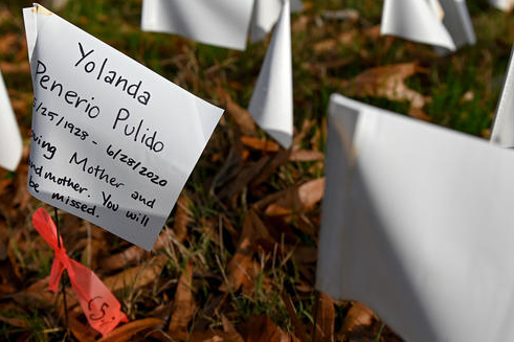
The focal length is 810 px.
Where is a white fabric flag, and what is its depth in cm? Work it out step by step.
Location: (108, 131)
Endpoints: (32, 9), (162, 225)
Span in the image = sqrt((162 - 32)**2 + (225 - 9)**2) = 252 px
Physical span ~ 14.3 cm
Depth = focal length * physical span / span in the image = 810 * 14.3 / 252 = 46.0 cm
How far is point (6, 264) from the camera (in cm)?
64.1
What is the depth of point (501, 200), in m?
0.350
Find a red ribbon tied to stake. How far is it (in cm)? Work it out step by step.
Location: (80, 280)
Endpoints: (34, 213), (114, 327)
Span in the image = sqrt((114 - 34)**2 + (327 - 213)**2) = 139 px
Physical span ~ 9.2 cm
Depth = focal length * physical span / span in the image = 810 * 9.2 / 139 = 53.6 cm
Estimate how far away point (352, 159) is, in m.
0.372
